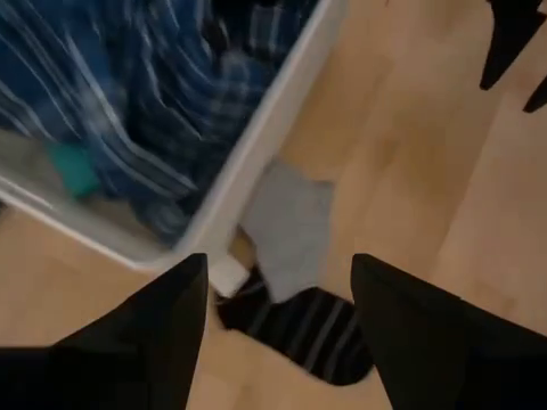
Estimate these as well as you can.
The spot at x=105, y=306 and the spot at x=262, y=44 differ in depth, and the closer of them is the spot at x=262, y=44.
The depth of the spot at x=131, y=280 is 39.6 cm.
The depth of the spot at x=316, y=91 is 45.6 cm.
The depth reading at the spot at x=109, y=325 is 6.3 cm.
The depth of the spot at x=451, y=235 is 41.1 cm.
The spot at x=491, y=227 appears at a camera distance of 41.3 cm.
